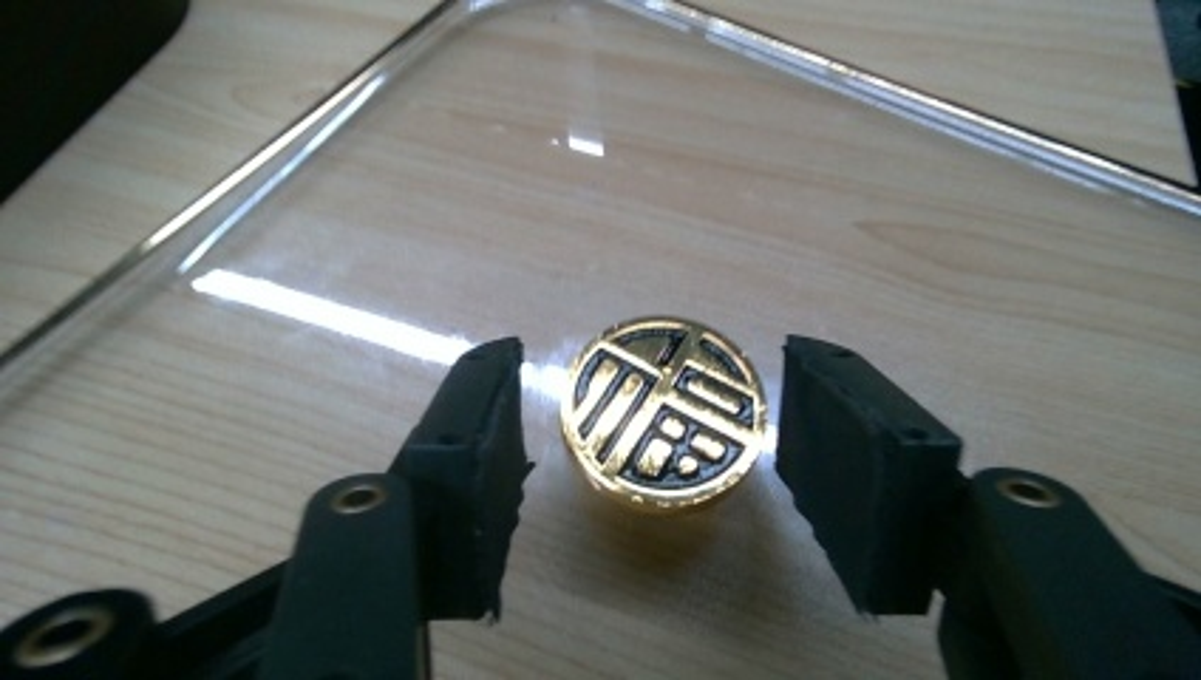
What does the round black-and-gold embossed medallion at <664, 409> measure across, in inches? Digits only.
1.1
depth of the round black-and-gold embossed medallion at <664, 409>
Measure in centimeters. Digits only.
8.8
